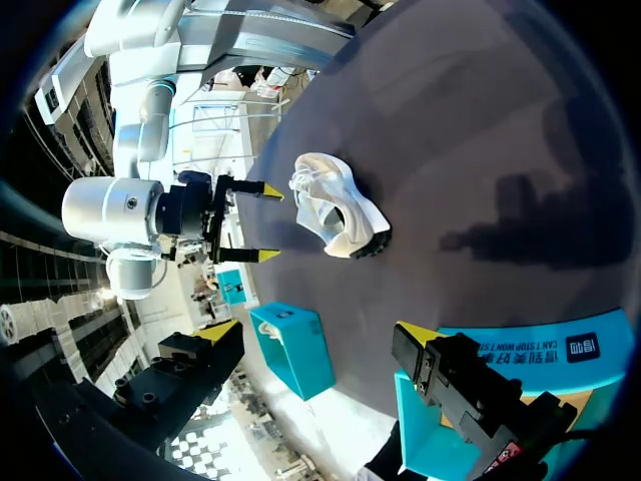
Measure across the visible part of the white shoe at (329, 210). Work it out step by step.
Real size ≈ 12.3 cm
Opposite edges: (306, 227), (357, 191)
Size in pixels = √((357 − 306)² + (227 − 191)²) = 62 px
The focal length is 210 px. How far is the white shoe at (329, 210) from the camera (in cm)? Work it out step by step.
Distance from the camera = focal length × real size / size in pixels = 210 × 12.3 / 62 = 41.7 cm
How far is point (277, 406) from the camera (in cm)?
550.5
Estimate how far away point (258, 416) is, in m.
7.086
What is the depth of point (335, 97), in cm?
41.2
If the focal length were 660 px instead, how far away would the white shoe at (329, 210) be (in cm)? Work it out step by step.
Distance from the camera = focal length × real size / size in pixels = 660 × 12.3 / 62 = 130.9 cm
